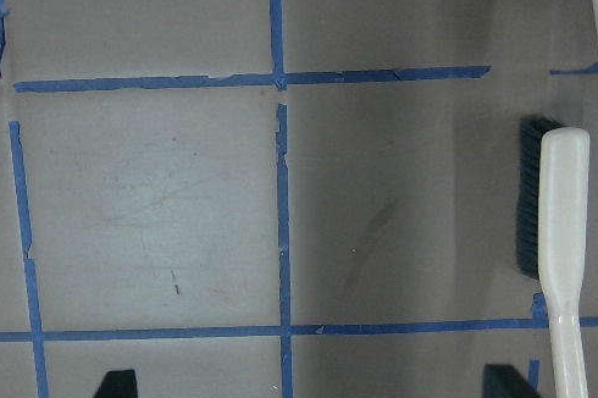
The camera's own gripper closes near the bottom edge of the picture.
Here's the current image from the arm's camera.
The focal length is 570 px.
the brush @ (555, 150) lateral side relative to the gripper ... right
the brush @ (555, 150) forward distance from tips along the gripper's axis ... 300 millimeters
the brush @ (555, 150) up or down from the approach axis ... up
